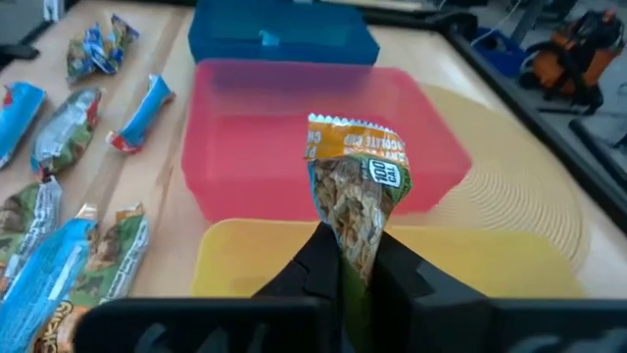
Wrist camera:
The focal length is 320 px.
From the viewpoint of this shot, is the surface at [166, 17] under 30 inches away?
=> Yes
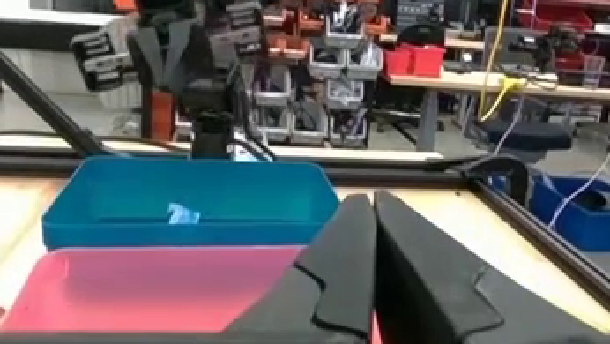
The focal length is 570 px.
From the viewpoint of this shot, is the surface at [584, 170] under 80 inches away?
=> No
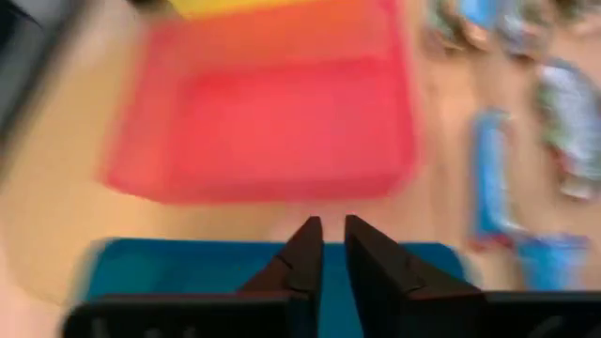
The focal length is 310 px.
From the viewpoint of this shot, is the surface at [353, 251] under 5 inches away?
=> Yes
